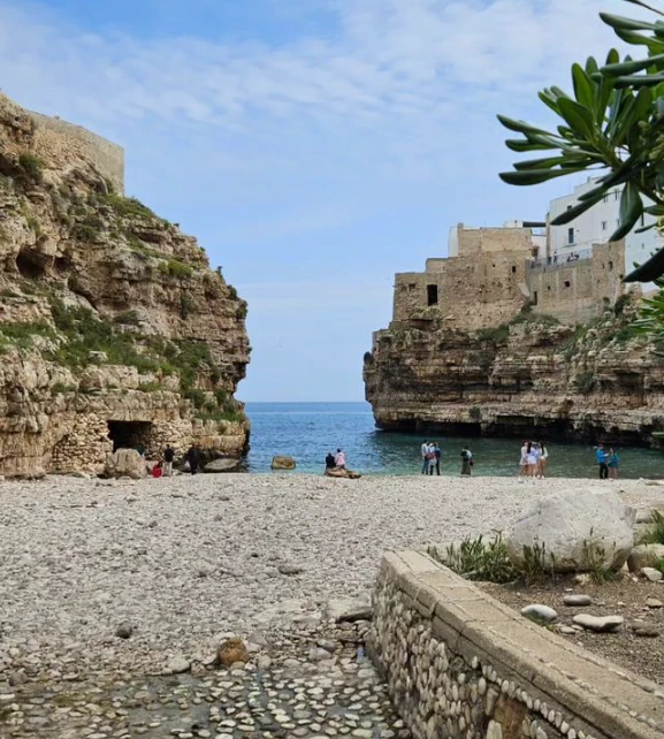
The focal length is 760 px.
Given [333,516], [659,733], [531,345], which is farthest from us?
[531,345]

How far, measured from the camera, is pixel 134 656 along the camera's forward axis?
728 cm

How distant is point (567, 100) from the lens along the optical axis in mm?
3084

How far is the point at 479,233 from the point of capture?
74312 millimetres

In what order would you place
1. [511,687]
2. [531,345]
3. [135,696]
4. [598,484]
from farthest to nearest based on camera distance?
[531,345]
[598,484]
[135,696]
[511,687]

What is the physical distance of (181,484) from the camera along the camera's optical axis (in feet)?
68.2

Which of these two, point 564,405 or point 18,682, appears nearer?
point 18,682

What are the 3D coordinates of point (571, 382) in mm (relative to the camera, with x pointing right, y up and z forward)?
(17780, -983, 56375)

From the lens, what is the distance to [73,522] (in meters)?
13.7

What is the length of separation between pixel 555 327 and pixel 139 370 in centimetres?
4120

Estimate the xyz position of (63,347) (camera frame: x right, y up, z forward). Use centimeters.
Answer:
(-893, 75, 2527)

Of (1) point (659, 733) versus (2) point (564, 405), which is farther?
(2) point (564, 405)

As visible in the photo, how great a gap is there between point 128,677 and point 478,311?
63996 millimetres

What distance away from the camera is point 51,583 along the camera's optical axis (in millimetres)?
9539

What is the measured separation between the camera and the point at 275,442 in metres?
65.1

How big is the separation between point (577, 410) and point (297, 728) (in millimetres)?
52034

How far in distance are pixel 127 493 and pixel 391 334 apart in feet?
176

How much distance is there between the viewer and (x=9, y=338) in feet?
70.9

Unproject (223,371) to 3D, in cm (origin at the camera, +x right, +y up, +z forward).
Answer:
(-532, -8, 3734)

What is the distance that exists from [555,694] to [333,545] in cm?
842

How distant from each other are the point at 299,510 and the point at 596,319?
47.5 metres

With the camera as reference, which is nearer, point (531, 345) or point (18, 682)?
point (18, 682)

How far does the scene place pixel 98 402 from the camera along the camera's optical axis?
25.1 metres
